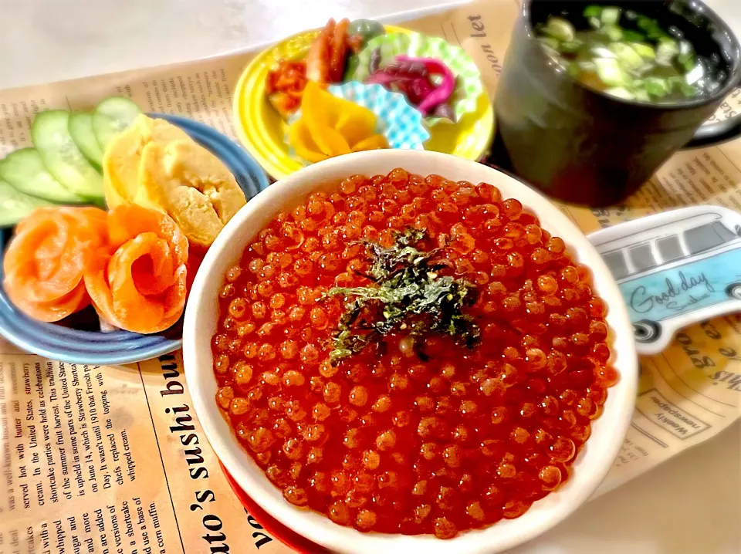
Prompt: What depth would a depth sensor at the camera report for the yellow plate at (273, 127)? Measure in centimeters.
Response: 32.2 cm.

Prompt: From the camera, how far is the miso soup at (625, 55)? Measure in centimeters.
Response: 28.1 cm.

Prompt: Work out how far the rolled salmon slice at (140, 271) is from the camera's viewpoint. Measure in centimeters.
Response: 25.4 cm.

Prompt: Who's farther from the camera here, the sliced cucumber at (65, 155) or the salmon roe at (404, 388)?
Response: The sliced cucumber.

